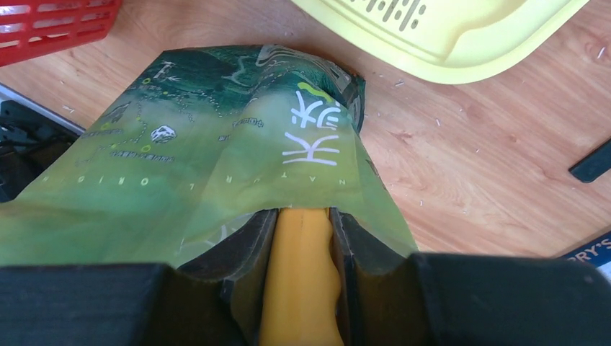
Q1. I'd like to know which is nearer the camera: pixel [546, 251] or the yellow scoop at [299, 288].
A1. The yellow scoop at [299, 288]

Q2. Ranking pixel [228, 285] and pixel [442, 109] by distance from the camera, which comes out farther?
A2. Pixel [442, 109]

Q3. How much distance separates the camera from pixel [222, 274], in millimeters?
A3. ~65 mm

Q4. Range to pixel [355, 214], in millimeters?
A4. ~131 mm

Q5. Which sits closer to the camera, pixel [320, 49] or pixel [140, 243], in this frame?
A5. Pixel [140, 243]

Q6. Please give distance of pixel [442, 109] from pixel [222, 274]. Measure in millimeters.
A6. ~313 mm

